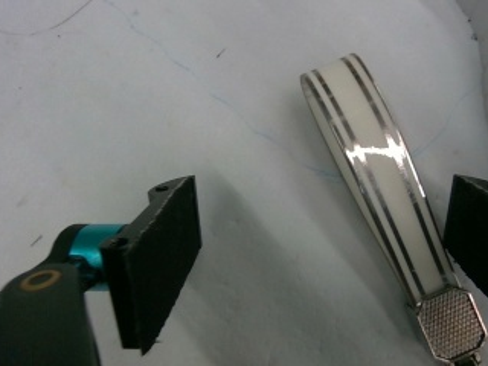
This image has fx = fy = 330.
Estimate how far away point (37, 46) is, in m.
0.124
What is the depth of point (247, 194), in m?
0.108
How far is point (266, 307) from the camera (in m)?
0.100
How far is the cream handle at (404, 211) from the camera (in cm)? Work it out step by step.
Real span ≈ 1.7 cm
Endpoints: (370, 229), (426, 201)
Apparent span = sqrt((426 - 370)^2 + (229 - 201)^2) = 63 px
Distance = focal length * real span / apparent span = 330 * 1.7 / 63 = 8.9 cm
